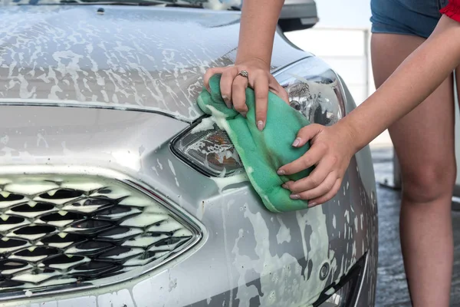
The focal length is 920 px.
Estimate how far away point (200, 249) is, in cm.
125.3
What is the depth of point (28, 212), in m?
1.224
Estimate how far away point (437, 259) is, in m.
1.673
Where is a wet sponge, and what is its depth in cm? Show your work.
Pixel: (262, 143)
Endpoints: (218, 74), (303, 208)
Size in pixels = √((303 − 218)² + (208 − 74)²) = 159 px
Real size ≈ 22.1 cm
Distance from the camera = focal length × real size ÷ size in pixels = 920 × 22.1 ÷ 159 = 127.9 cm
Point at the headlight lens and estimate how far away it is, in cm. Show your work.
Pixel: (302, 97)
Endpoints: (185, 161), (337, 78)
Size in pixels = √((337 − 185)² + (161 − 78)²) = 173 px
Real size ≈ 26.7 cm
Distance from the camera = focal length × real size ÷ size in pixels = 920 × 26.7 ÷ 173 = 142.0 cm
